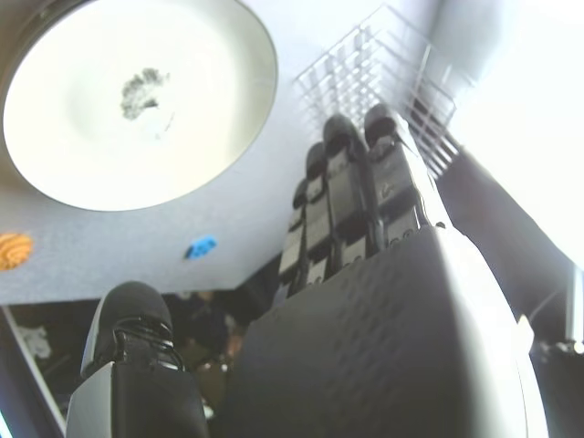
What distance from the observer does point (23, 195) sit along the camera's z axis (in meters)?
0.217

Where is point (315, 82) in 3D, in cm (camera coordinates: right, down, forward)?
(0.3, -17.7, 35.4)

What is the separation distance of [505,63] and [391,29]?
0.500ft

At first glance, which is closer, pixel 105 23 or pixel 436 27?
pixel 105 23

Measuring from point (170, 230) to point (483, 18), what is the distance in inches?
18.37

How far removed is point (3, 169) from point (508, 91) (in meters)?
0.533

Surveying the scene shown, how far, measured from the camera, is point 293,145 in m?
0.433

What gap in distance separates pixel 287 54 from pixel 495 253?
0.539 m

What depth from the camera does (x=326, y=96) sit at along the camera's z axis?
392 mm

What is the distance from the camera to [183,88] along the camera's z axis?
0.239m

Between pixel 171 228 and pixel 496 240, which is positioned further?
pixel 496 240

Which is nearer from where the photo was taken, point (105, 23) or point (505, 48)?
point (105, 23)

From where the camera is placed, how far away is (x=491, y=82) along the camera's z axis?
40.8 cm

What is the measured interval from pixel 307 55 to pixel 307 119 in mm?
100

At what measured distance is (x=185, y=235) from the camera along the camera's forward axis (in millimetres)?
428

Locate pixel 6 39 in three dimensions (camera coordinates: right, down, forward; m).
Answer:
(-0.153, -0.097, 0.144)

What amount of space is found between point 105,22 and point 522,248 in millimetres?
638

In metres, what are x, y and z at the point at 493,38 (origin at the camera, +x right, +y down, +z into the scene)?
(0.223, -0.239, 0.364)

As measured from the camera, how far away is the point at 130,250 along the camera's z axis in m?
0.366

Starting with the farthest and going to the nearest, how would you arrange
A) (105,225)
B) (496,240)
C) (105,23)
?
(496,240), (105,225), (105,23)

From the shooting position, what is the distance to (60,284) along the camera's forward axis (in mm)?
324

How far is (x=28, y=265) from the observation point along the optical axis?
0.894 feet

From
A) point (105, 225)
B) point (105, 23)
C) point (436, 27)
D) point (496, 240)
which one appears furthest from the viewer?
point (496, 240)
